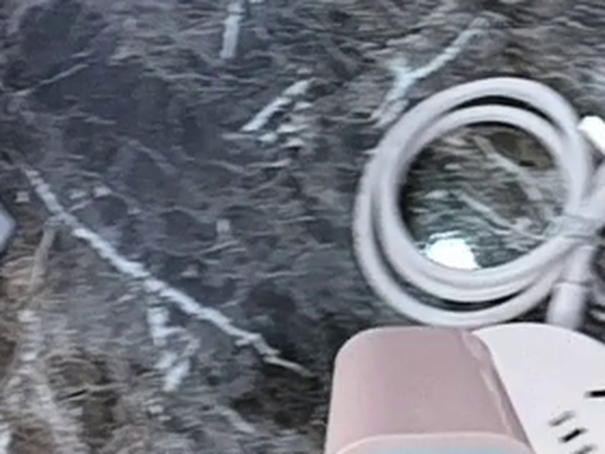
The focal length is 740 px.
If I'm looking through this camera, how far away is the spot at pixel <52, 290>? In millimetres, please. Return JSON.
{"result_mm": 396}
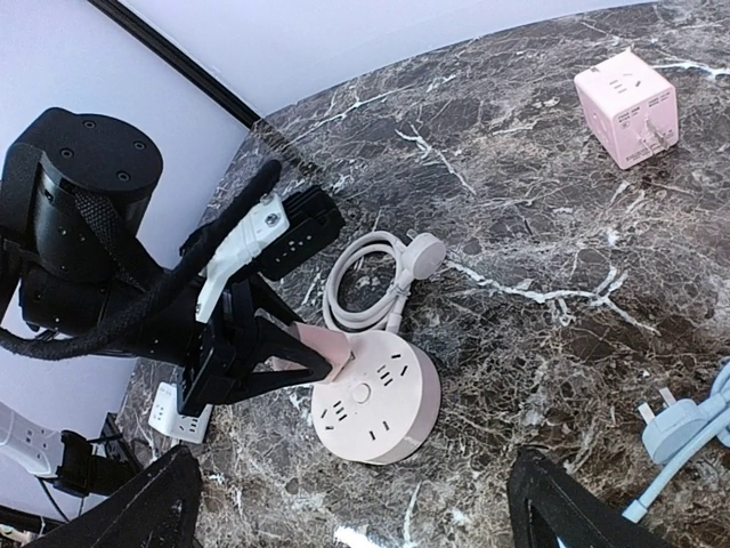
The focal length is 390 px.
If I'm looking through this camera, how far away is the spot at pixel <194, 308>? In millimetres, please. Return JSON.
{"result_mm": 210}
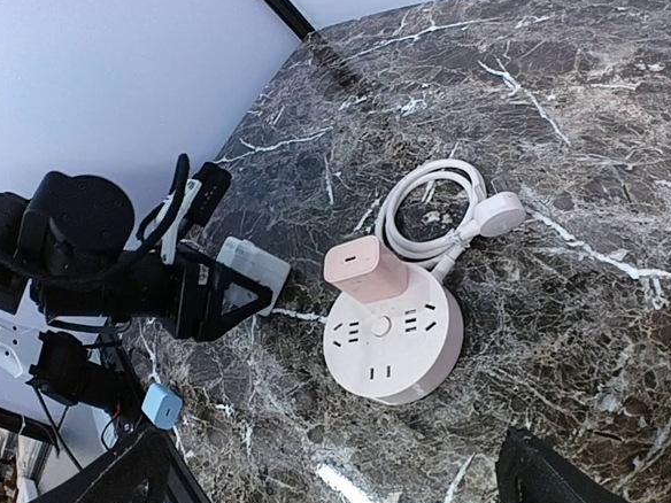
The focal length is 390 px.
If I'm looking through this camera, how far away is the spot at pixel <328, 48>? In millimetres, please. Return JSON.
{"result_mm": 641}
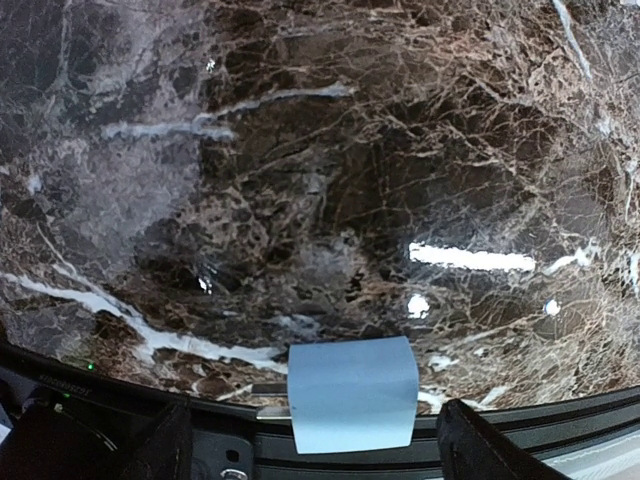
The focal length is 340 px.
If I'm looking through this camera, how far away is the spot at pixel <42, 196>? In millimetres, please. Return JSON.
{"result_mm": 104}
